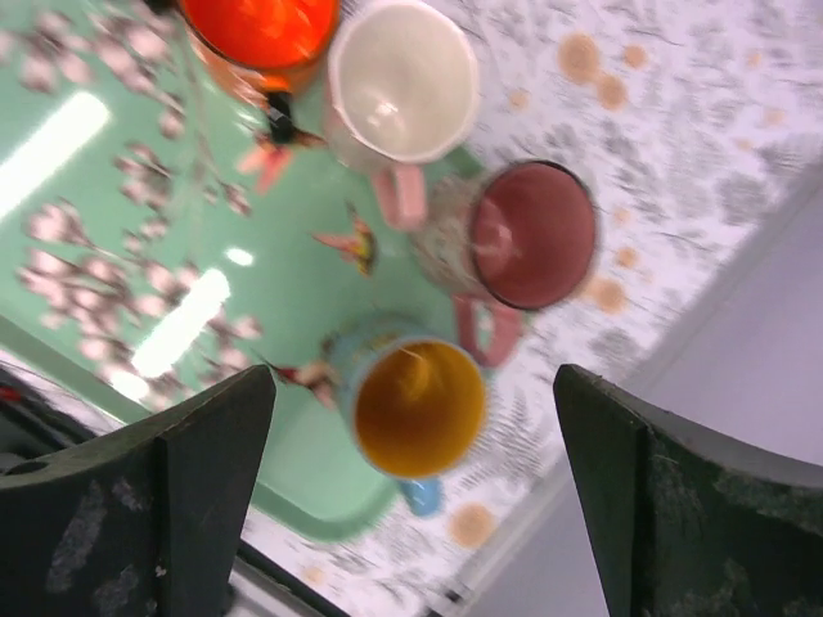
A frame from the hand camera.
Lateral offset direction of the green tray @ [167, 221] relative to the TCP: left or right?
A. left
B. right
A
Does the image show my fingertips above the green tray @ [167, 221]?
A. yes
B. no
B
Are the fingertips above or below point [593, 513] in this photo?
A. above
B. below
A
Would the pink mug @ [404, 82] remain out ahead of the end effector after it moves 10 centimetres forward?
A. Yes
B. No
A
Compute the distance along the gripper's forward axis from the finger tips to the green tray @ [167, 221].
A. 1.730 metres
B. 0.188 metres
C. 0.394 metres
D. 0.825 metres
B
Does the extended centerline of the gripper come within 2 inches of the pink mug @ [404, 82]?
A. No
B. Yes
B
